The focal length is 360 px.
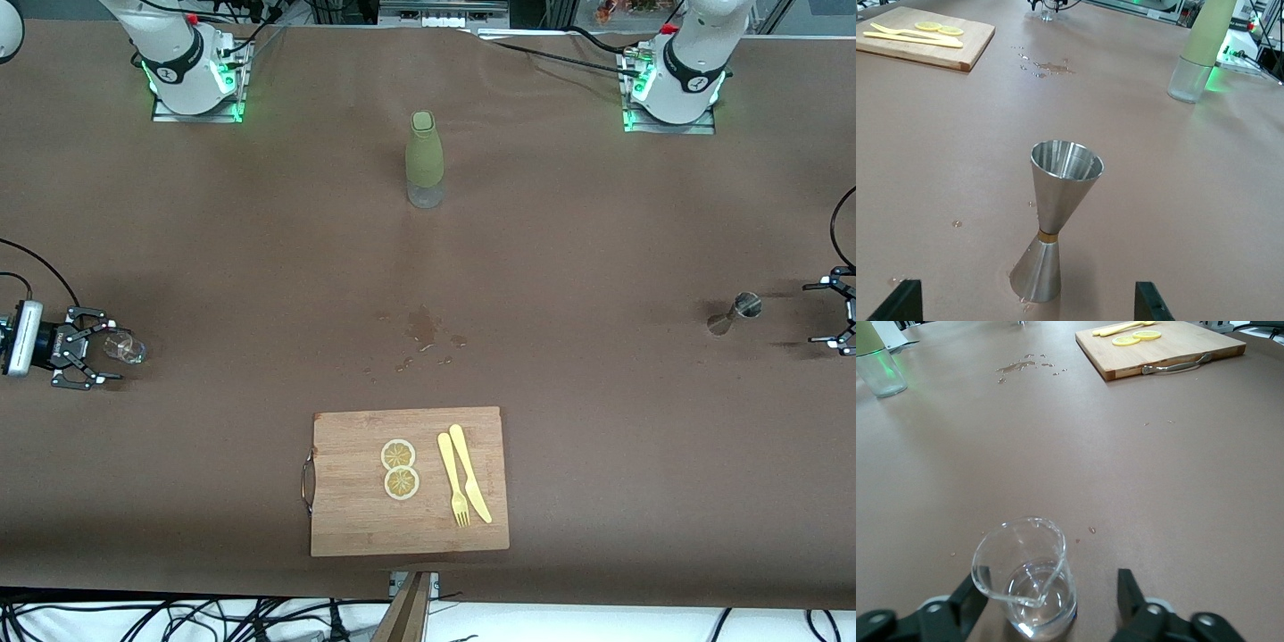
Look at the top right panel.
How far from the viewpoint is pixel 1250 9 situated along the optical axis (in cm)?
113.5

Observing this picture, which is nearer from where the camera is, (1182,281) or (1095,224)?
(1182,281)

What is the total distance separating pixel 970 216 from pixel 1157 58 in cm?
89.7

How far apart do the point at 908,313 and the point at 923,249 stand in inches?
6.38

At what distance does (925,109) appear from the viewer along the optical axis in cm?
48.4

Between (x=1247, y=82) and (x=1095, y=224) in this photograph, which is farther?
(x=1247, y=82)

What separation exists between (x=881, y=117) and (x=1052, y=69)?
40.5 cm

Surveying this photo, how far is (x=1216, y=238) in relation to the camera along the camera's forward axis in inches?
15.54

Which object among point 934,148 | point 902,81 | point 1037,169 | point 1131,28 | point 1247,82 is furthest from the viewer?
point 1131,28

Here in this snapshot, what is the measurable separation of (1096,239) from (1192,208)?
0.148 m

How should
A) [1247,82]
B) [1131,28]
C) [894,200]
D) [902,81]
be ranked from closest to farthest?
[894,200] → [902,81] → [1247,82] → [1131,28]

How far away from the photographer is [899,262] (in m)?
0.271

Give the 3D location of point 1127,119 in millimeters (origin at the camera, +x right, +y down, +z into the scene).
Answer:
(97, -70, 619)

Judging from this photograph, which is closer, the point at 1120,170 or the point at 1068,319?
the point at 1068,319

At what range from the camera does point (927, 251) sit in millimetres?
287

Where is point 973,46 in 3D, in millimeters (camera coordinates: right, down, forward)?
(-195, -230, 714)

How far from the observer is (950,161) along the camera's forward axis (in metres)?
0.397

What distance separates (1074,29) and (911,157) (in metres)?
0.924

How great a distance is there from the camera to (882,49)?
0.604m

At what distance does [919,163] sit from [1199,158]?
0.396 meters

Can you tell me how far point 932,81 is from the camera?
568 mm

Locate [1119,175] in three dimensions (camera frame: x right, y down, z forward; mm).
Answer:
(61, 19, 459)

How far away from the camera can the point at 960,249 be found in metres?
0.297
